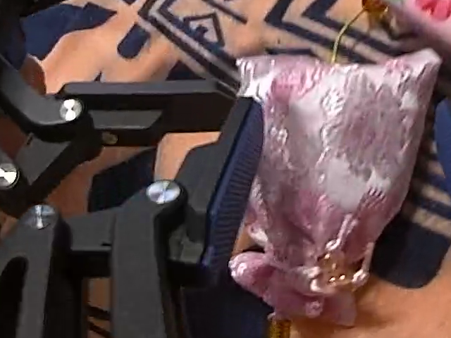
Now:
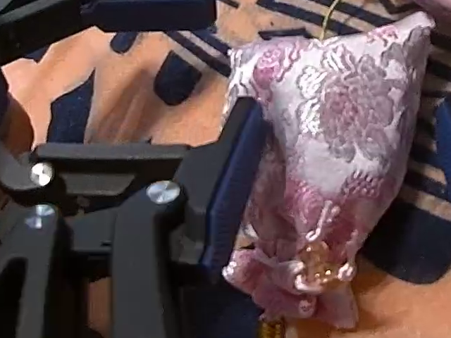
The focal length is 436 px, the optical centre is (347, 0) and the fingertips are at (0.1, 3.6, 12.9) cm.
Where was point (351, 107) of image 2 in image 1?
[369, 131]
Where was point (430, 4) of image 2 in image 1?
[429, 37]
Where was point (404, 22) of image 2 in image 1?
[415, 57]
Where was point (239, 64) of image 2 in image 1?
[253, 77]
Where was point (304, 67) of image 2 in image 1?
[327, 90]
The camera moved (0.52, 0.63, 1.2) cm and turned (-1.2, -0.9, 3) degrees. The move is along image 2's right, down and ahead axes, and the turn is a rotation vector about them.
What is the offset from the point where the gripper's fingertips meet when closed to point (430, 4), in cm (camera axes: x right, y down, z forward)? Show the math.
Match in image 1: (429, 37)
Lens distortion: small
Corrected for the turn = (429, 37) rotated by (1.2, 0.9, -3) degrees = (438, 23)
Disparity in y = 23 - 4 = 19 px
Pixels from centre = 23 - 0 = 23 px
Depth = (focal length × move down - pixels from centre × move ahead) / disparity = (436 × 0.63 - 23 × 1.2) / 19 = (274.68 - 27.6) / 19 = 247.08 / 19 = 13.0 cm
Right of the camera = (x - centre x) × depth / focal length = (430 - 347) × 13.0 / 436 = 2.5 cm
Down from the camera = (y - centre y) × depth / focal length = (4 - 0) × 13.0 / 436 = 0.1 cm
From the fingertips = (right, down, depth) - fingertips = (2.5, 0.1, 13.0) - (0.1, 3.6, 12.9) = (2.4, -3.5, 0.1) cm
Between the fingers? no
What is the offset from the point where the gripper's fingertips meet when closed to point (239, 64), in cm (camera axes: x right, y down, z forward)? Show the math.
Match in image 1: (253, 77)
Lens distortion: small
Corrected for the turn = (253, 77) rotated by (1.2, 0.9, -3) degrees = (264, 72)
Disparity in x = 264 - 239 = 25 px
Pixels from centre = 264 - 347 = -83 px
Depth = (focal length × move right - pixels from centre × move ahead) / disparity = (436 × 0.52 - (-83) × 1.2) / 25 = (226.72 - (-99.6)) / 25 = 326.32 / 25 = 13.1 cm
Right of the camera = (x - centre x) × depth / focal length = (239 - 347) × 13.1 / 436 = -3.2 cm
Down from the camera = (y - centre y) × depth / focal length = (64 - 0) × 13.1 / 436 = 1.9 cm
From the fingertips = (right, down, depth) - fingertips = (-3.2, 1.9, 13.1) - (0.1, 3.6, 12.9) = (-3.3, -1.7, 0.2) cm
Between the fingers? maybe
